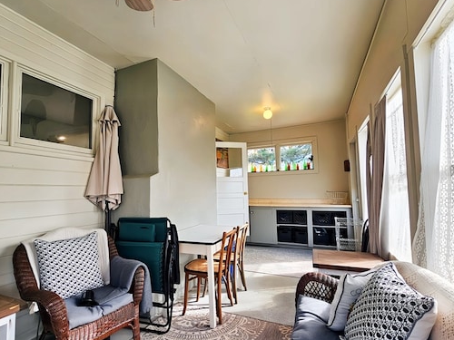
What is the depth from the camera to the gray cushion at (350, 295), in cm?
140.0
